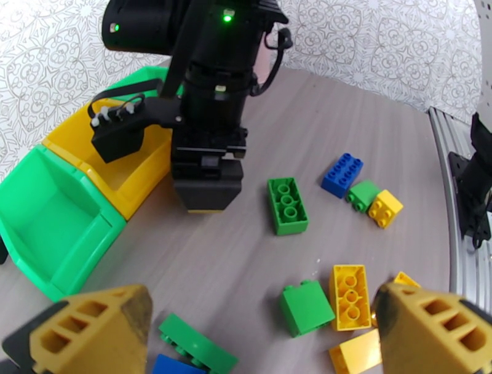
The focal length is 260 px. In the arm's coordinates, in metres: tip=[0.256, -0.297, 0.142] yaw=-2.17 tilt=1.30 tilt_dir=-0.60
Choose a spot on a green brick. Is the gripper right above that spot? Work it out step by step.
Green brick: pixel (306, 308)
Going straight down, the gripper lands at: (254, 350)
Gap right in the picture ≈ 0.040 m
Gap up in the picture ≈ 0.030 m
Picture right, in the arm's axes = (cos(yaw), sin(yaw)) = (cos(-2.17), sin(-2.17)) = (-0.564, -0.826)
Picture up, in the arm's axes = (-sin(yaw), cos(yaw)) = (0.826, -0.564)
Move = gap right × picture right + gap up × picture up = 0.040 × (-0.564, -0.826) + 0.030 × (0.826, -0.564) = (0.002, -0.050) m
New position = tip + move = (0.256, -0.297) + (0.002, -0.050) = (0.258, -0.347) m
Length of the move = √(0.002² + (-0.050)²) = 0.050 m
Lined up (within 0.02 m)? 0.050 ≥ 0.02, so no
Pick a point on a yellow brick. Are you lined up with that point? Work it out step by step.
Yellow brick: pixel (349, 296)
Going straight down, the gripper lands at: (254, 350)
Gap right in the picture ≈ 0.085 m
Gap up in the picture ≈ 0.044 m
Picture right, in the arm's axes = (cos(yaw), sin(yaw)) = (cos(-2.17), sin(-2.17)) = (-0.564, -0.826)
Picture up, in the arm's axes = (-sin(yaw), cos(yaw)) = (0.826, -0.564)
Move = gap right × picture right + gap up × picture up = 0.085 × (-0.564, -0.826) + 0.044 × (0.826, -0.564) = (-0.012, -0.095) m
New position = tip + move = (0.256, -0.297) + (-0.012, -0.095) = (0.244, -0.392) m
Length of the move = √((-0.012)² + (-0.095)²) = 0.096 m
Lined up (within 0.02 m)? 0.096 ≥ 0.02, so no
